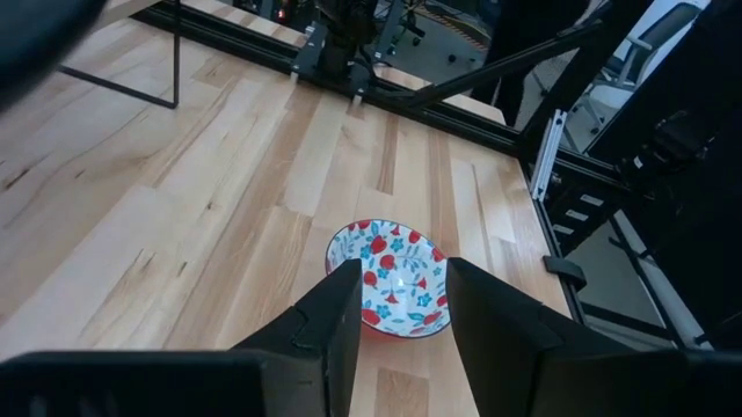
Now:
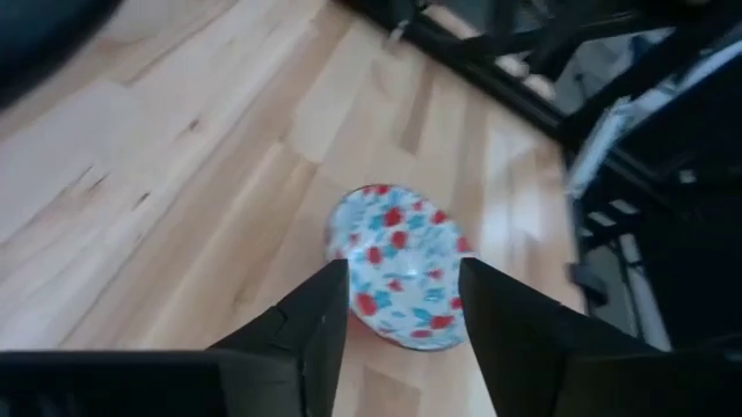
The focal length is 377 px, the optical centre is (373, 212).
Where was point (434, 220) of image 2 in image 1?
[411, 240]
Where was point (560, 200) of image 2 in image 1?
[529, 206]
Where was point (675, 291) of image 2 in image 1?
[690, 272]
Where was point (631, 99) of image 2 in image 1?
[565, 109]
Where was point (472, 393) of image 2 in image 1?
hidden
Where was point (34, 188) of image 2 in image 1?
[104, 274]
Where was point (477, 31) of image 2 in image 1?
[427, 81]
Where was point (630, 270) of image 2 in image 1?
[641, 261]
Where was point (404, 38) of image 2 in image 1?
[364, 102]
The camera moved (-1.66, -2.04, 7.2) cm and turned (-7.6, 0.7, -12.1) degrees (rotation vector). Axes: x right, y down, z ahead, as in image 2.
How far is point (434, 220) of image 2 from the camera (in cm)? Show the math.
Match in image 1: (411, 240)
Lens distortion: small
Without the rotation = (411, 240) rotated by (7.6, -0.7, 12.1) degrees = (405, 197)
Disparity in x = 405 - 434 = -29 px
Pixels from centre = 405 - 373 = 32 px
Depth = (focal length * move right - pixels from centre * move ahead) / disparity = (377 * (-1.66) - 32 * 7.2) / (-29) = (-625.82 - 230.4) / (-29) = -856.22 / (-29) = 29.5 cm
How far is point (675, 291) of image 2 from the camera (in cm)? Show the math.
Match in image 1: (690, 272)
Lens distortion: small
Without the rotation = (690, 272) rotated by (7.6, -0.7, 12.1) degrees = (661, 284)
Disparity in x = 661 - 675 = -14 px
Pixels from centre = 661 - 373 = 288 px
Depth = (focal length * move right - pixels from centre * move ahead) / disparity = (377 * (-1.66) - 288 * 7.2) / (-14) = (-625.82 - 2073.6) / (-14) = -2699.42 / (-14) = 192.8 cm
